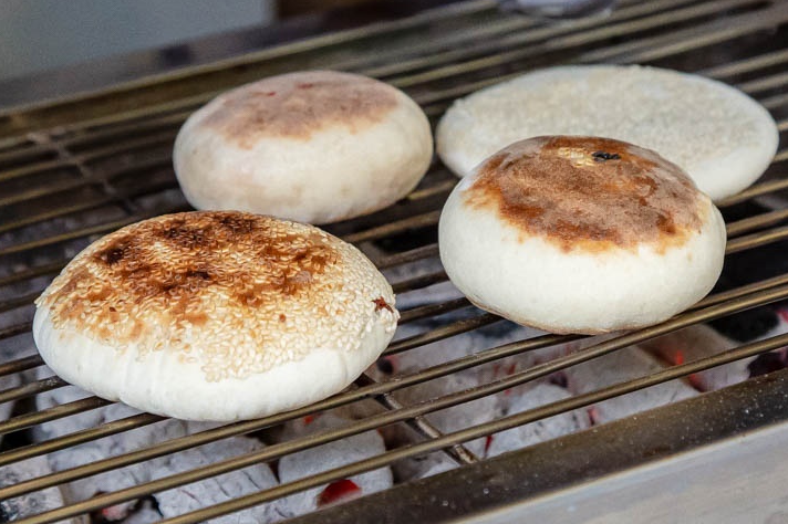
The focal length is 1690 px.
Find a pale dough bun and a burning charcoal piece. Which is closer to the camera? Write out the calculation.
Pale dough bun: at (216, 317), depth ≈ 49.9 cm
Burning charcoal piece: at (217, 485), depth ≈ 54.9 cm
Compare the depths: 49.9 < 54.9
Closer: pale dough bun
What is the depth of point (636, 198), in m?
0.534
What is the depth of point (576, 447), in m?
0.471
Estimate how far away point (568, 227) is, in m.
0.525
